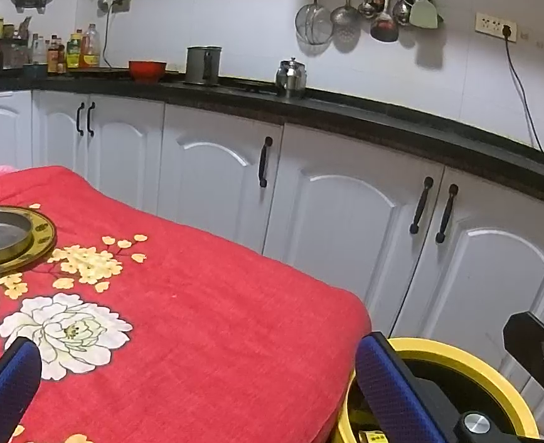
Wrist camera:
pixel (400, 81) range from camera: 127.5 centimeters
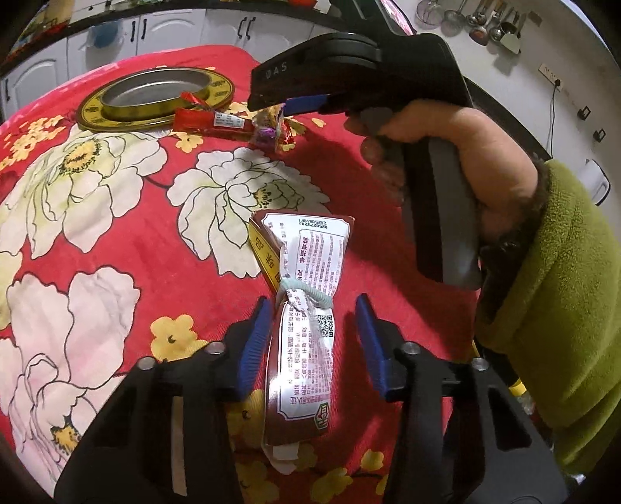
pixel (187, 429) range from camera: 4.1 centimeters
